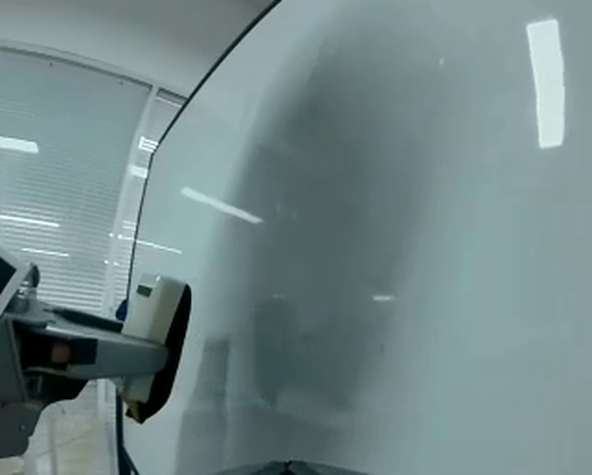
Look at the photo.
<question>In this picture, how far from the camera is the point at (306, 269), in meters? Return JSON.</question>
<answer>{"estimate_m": 0.21}</answer>
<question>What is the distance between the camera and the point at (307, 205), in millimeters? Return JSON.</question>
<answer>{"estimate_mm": 227}</answer>
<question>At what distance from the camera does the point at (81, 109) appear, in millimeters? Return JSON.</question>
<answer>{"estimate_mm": 1108}</answer>
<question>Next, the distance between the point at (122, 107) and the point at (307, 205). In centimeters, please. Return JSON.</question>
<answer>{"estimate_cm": 144}</answer>
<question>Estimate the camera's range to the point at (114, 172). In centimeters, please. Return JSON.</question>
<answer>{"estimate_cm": 116}</answer>
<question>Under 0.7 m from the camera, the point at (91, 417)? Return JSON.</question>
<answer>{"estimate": false}</answer>
